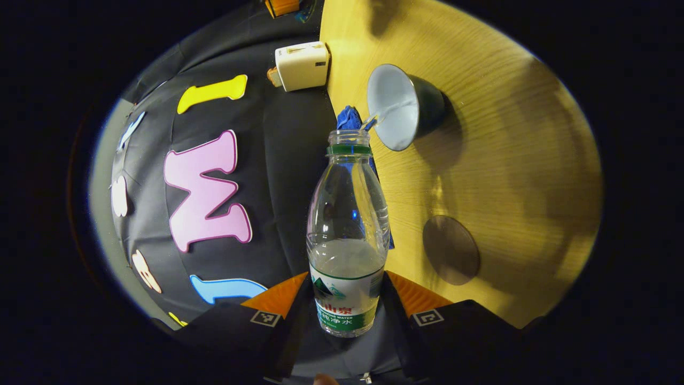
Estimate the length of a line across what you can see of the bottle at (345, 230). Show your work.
Actual span ~ 5.3 cm
Endpoints: (307, 234), (389, 226)
Apparent span = sqrt((389 - 307)**2 + (234 - 226)**2) = 82 px
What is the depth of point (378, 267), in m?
0.104
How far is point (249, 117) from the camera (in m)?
0.470
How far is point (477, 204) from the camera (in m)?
0.102
